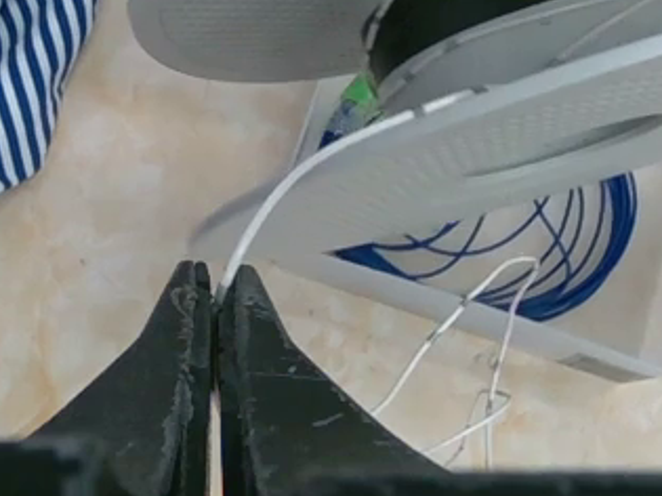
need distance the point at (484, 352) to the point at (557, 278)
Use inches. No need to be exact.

Around 2 in.

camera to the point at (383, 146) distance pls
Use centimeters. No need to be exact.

Around 16 cm.

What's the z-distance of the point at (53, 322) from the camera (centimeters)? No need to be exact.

Around 42 cm.

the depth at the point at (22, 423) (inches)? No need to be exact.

Around 16 in.

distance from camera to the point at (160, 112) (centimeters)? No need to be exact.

Around 44 cm.

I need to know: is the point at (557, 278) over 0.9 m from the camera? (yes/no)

No.

